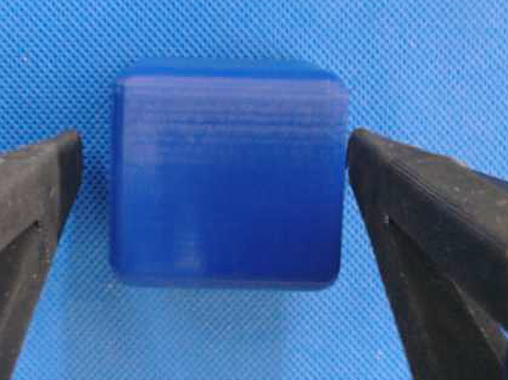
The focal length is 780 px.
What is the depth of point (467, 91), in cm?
17.5
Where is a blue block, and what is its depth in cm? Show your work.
Location: (228, 180)
Opposite edges: (112, 171), (344, 176)
Span in pixels = sqrt((344 - 112)**2 + (176 - 171)**2) = 232 px
Actual span ~ 4.2 cm
Depth = focal length * actual span / span in pixels = 780 * 4.2 / 232 = 14.1 cm
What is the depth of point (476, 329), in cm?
12.5
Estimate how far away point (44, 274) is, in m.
0.148
